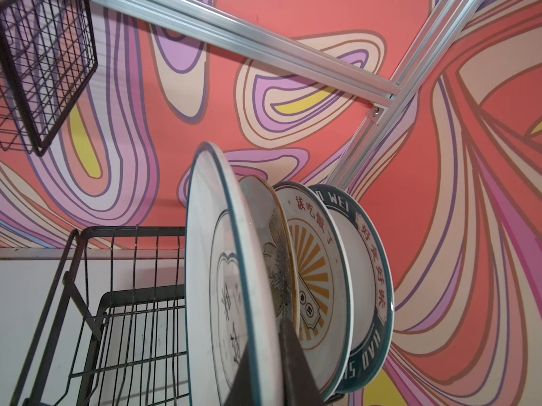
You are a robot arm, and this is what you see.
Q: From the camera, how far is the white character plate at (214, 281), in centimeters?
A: About 17.4 centimeters.
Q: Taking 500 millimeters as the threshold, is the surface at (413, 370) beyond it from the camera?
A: No
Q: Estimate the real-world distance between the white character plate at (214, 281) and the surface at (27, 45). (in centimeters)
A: About 34.7 centimeters.
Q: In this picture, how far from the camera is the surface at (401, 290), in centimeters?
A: Depth: 35.5 centimeters.
